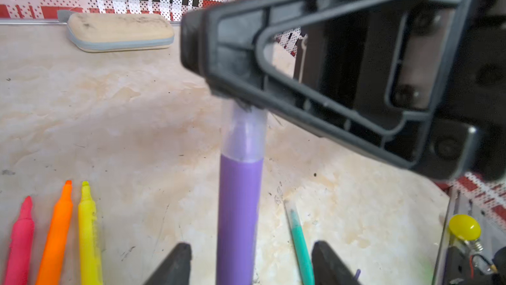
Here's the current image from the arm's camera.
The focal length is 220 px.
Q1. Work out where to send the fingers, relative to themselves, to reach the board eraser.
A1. 0.254 m left, then 0.059 m up, then 0.340 m forward

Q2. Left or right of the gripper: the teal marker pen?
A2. Right

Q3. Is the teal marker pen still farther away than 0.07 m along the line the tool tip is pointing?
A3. Yes

